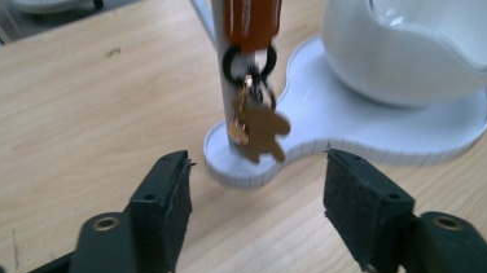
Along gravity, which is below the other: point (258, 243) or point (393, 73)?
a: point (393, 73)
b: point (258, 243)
b
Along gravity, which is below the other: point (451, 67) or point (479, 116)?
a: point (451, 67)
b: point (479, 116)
b
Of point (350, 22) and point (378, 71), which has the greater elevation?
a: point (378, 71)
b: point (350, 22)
b
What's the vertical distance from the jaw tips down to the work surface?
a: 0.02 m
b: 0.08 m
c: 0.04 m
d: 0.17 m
b
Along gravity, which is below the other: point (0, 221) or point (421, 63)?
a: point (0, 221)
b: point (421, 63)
a
